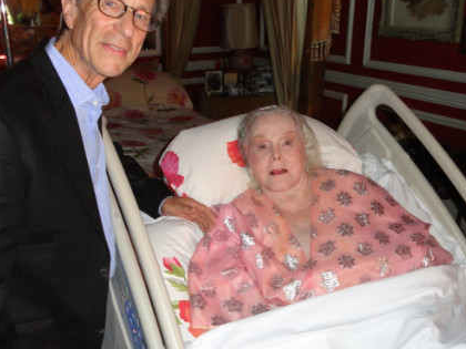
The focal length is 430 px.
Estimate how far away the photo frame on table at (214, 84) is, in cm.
464.5
